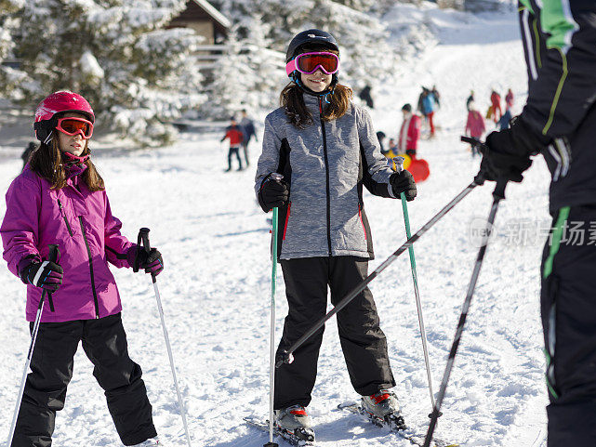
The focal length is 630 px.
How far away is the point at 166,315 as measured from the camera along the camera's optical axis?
5969 millimetres

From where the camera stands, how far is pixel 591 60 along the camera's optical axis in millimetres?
1749

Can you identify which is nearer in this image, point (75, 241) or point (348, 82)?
point (75, 241)

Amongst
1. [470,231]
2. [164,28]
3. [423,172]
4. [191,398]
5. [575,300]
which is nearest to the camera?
[575,300]

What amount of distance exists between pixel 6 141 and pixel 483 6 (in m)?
47.8

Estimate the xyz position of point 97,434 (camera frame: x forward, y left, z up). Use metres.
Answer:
(3.46, 1.11, -1.16)

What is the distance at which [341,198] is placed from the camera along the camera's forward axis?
10.6 feet

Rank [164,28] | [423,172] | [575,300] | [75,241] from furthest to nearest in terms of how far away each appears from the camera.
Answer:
[164,28] → [423,172] → [75,241] → [575,300]

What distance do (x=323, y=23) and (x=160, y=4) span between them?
11.1m

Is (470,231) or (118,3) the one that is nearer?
(470,231)

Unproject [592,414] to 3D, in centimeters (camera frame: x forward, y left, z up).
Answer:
(177, -84, -54)

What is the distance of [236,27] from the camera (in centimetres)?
2587

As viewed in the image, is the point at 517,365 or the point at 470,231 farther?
the point at 470,231

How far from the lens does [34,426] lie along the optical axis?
2807mm

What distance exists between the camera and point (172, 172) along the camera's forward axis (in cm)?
1762

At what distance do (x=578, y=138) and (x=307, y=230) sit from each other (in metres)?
1.56

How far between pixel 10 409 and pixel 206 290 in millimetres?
2963

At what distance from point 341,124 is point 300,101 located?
0.79ft

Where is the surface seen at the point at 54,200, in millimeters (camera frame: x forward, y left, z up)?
(2858, 1102, 105)

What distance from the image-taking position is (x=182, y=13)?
29.2 meters

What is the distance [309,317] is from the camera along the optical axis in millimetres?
3202

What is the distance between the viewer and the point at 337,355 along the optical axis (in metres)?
4.50

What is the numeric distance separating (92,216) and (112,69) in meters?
19.1
